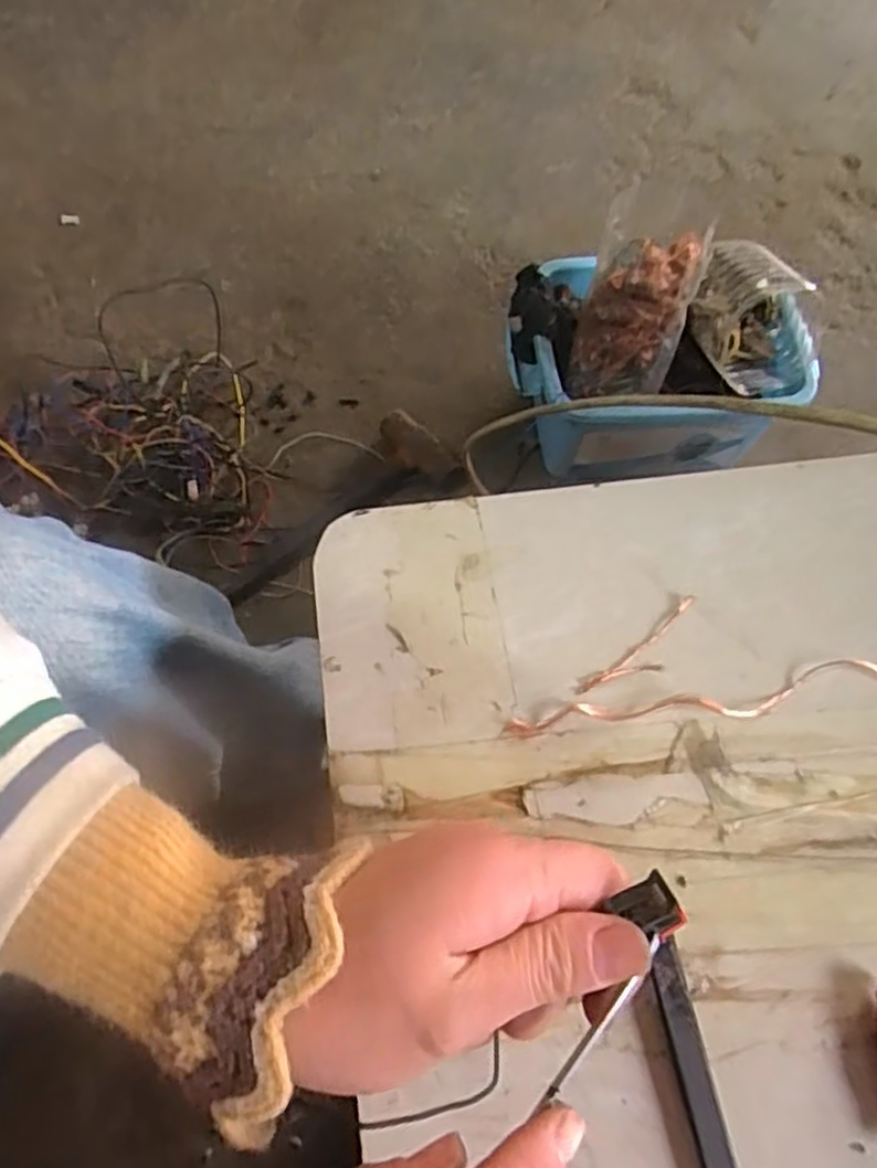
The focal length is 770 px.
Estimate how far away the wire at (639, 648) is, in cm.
33.0
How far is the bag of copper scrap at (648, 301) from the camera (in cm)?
71.5
